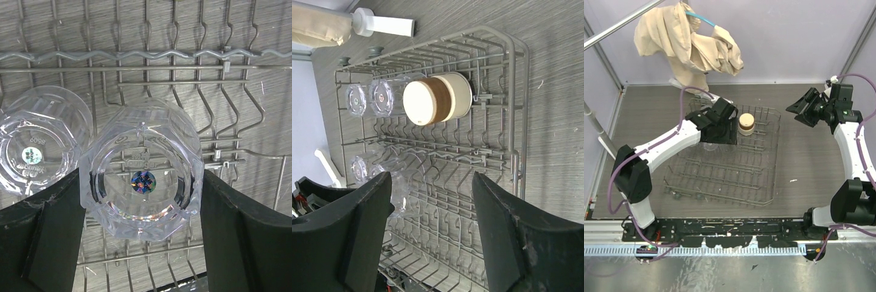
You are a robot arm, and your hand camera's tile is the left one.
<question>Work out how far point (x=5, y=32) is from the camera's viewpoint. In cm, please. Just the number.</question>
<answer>22</answer>
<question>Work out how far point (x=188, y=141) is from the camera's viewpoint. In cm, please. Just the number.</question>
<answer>13</answer>
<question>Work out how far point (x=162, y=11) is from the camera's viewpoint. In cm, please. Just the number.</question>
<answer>24</answer>
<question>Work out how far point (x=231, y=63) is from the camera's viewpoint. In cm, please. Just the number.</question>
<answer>27</answer>
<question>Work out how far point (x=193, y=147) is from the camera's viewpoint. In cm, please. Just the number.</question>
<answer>13</answer>
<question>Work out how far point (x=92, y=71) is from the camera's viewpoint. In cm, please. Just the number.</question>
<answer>24</answer>
